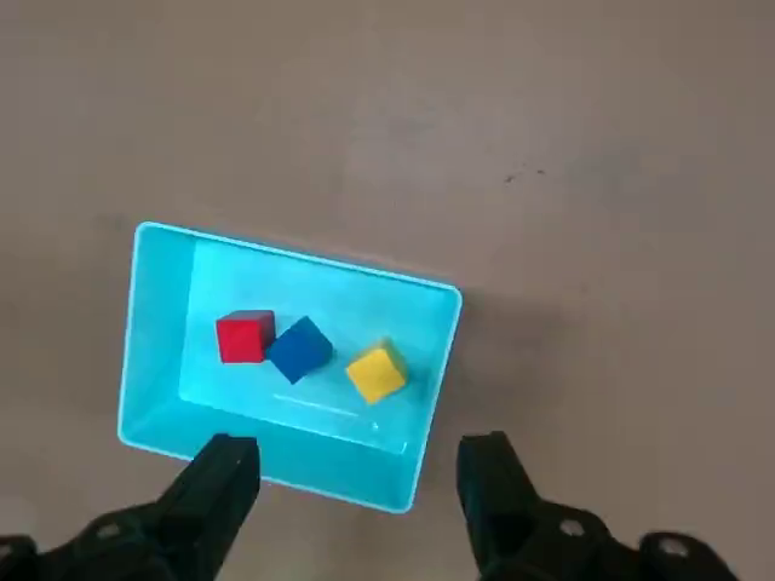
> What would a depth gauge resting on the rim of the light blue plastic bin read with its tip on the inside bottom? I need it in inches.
around 3.7in
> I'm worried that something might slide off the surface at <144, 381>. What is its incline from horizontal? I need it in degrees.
around 83 deg
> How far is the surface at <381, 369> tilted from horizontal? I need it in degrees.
around 10 deg
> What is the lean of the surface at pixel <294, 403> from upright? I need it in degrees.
around 90 deg
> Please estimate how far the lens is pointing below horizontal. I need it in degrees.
around 78 deg
